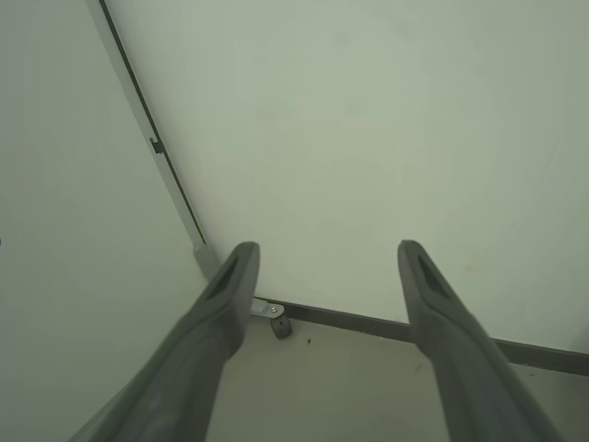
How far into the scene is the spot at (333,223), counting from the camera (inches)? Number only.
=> 27.4
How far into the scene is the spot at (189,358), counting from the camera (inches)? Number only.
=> 2.9
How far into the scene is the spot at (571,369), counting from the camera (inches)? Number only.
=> 21.1
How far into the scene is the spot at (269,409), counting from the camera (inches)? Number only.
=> 27.3
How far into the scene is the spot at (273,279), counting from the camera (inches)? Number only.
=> 35.3
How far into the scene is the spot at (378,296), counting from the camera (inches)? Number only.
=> 28.4
